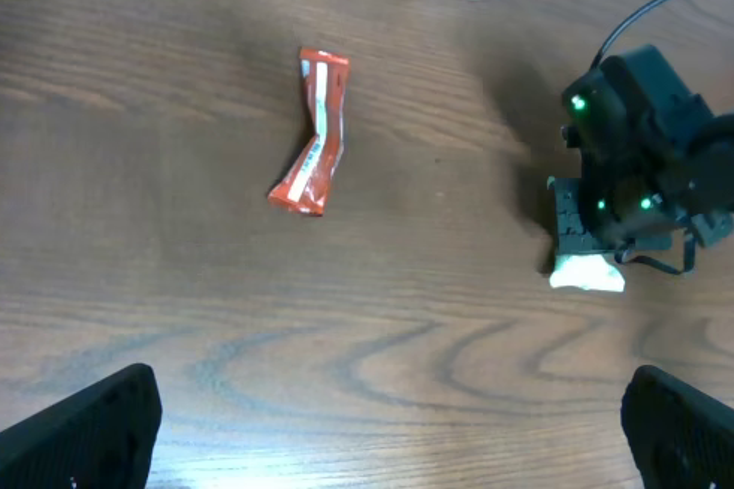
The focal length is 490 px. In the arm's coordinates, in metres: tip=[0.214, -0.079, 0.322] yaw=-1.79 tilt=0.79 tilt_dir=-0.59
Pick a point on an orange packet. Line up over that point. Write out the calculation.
Orange packet: pixel (299, 195)
Where the gripper would land: (248, 362)
Offset right in the picture ≈ 0.031 m
Offset up in the picture ≈ 0.143 m
Picture right, in the arm's axes = (cos(yaw), sin(yaw)) = (cos(-1.79), sin(-1.79)) = (-0.217, -0.976)
Picture up, in the arm's axes = (-sin(yaw), cos(yaw)) = (0.976, -0.217)
Move = offset right × picture right + offset up × picture up = 0.031 × (-0.217, -0.976) + 0.143 × (0.976, -0.217) = (0.133, -0.061) m
New position = tip + move = (0.214, -0.079) + (0.133, -0.061) = (0.347, -0.140) m
Length of the move = √(0.133² + (-0.061)²) = 0.146 m
Lined up to begin with (within 0.02 m)? 0.146 ≥ 0.02, so no
